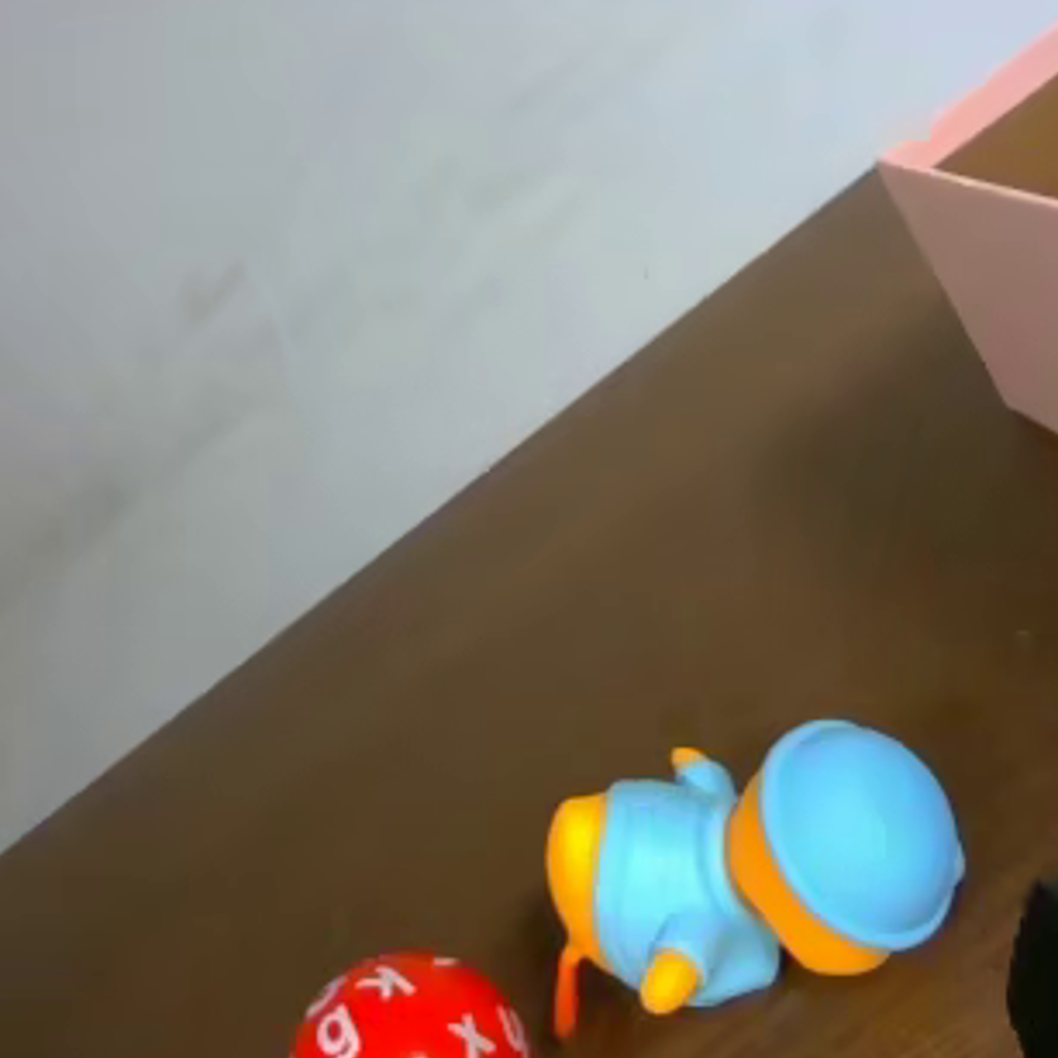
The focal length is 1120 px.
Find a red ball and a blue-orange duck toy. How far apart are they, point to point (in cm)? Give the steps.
Red ball: pixel (408, 1056), depth ≈ 26.5 cm
Blue-orange duck toy: pixel (708, 873), depth ≈ 27.7 cm
Gap across the image ≈ 8.4 cm
Depth gap = 27.7 - 26.5 = 1.2 cm
Distance = √(gap across the image² + depth gap²) = √(8.4² + 1.2²) = 8.5 cm
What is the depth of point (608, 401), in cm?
60.6
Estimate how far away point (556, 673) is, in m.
0.45
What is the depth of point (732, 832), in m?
0.28
